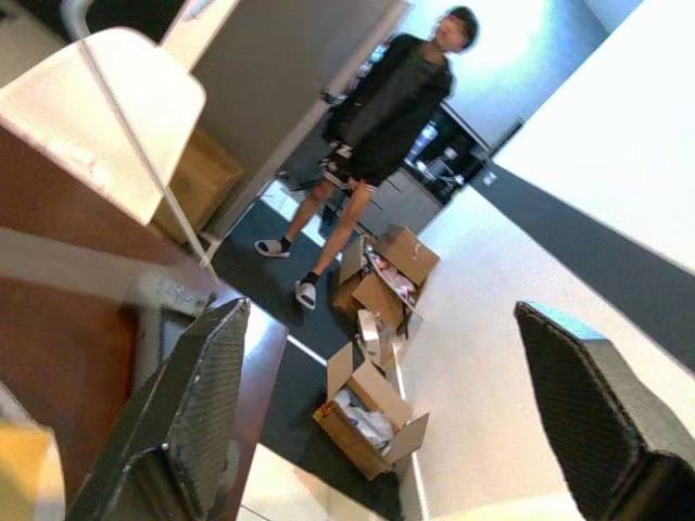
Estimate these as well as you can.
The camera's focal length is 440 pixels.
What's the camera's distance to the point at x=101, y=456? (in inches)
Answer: 2.6 in
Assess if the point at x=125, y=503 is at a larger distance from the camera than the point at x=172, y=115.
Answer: no
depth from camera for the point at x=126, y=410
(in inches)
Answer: 2.9 in
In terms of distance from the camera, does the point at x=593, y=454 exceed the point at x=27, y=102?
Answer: no
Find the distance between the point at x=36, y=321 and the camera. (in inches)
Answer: 13.9 in
